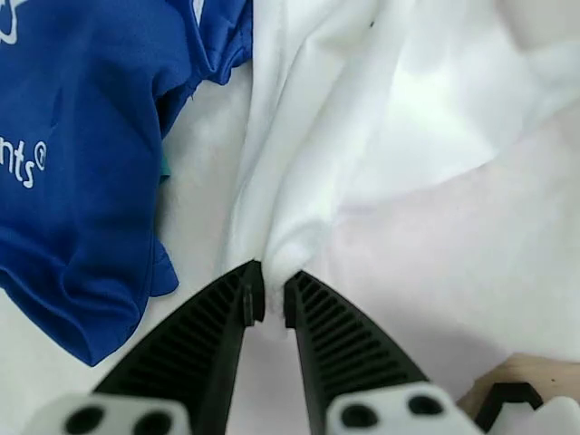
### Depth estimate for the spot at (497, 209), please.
160 millimetres

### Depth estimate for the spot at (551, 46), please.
140 millimetres

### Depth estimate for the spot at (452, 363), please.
177 millimetres

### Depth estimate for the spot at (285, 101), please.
159 millimetres

